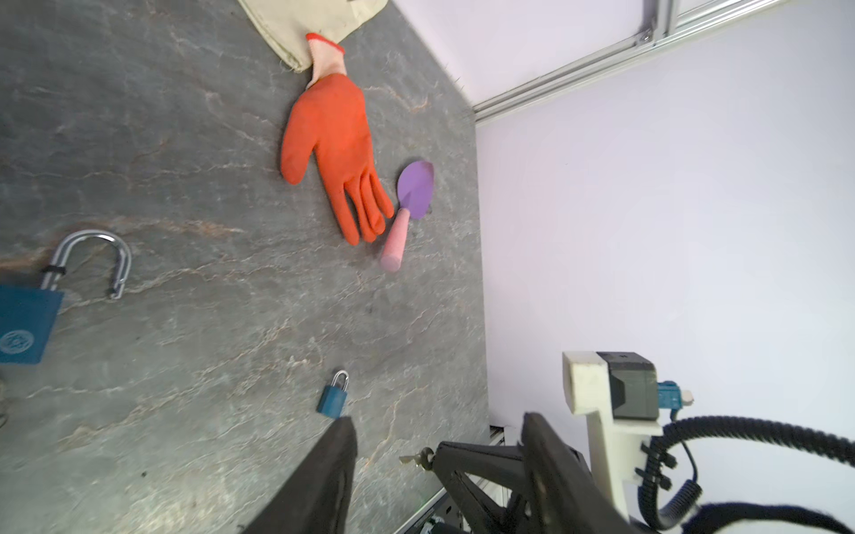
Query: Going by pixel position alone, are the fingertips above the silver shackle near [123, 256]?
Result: No
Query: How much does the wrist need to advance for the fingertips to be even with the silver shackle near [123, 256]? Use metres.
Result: 0.110 metres
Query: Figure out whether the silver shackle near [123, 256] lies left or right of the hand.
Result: Left
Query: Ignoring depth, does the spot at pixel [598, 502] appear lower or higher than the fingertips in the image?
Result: Lower
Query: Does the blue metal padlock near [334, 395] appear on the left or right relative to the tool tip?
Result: Left
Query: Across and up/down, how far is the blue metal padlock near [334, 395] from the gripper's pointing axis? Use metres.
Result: 0.094 metres to the left, 0.153 metres down
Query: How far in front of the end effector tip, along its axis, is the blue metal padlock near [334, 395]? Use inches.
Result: 5.8 inches
